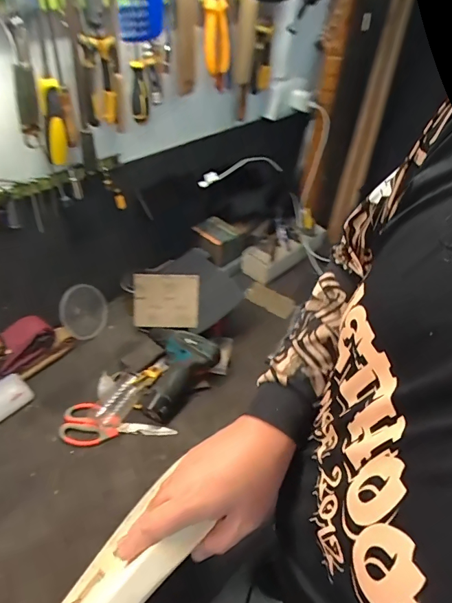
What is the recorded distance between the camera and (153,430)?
2.520 feet

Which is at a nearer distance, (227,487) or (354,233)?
(227,487)

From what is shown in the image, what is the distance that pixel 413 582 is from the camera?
20.8 cm

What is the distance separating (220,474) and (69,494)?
0.431m

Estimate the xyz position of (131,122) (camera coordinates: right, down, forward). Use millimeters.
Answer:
(-167, -314, 745)

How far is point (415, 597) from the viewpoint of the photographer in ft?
0.675

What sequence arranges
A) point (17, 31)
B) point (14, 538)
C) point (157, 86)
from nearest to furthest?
point (17, 31) → point (14, 538) → point (157, 86)

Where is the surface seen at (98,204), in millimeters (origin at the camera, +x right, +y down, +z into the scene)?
(-242, -183, 797)

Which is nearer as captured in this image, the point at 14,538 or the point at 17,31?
the point at 17,31

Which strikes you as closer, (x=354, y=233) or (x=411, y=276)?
(x=411, y=276)

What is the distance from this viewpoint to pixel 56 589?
57.7cm

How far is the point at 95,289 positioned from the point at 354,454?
0.748 meters

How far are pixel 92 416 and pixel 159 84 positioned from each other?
59.4 centimetres

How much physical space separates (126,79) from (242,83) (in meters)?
0.298

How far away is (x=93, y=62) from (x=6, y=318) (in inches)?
18.96

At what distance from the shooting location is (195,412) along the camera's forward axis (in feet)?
2.619

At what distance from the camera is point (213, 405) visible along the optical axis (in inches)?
32.04

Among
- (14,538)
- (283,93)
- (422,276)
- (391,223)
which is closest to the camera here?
(422,276)

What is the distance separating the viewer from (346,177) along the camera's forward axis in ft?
3.709

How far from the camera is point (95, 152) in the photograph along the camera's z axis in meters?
0.731

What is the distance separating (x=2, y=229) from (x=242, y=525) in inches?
23.38

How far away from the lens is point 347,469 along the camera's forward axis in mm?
304

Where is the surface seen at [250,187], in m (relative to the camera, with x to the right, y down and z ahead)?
(0.064, -0.300, 1.116)
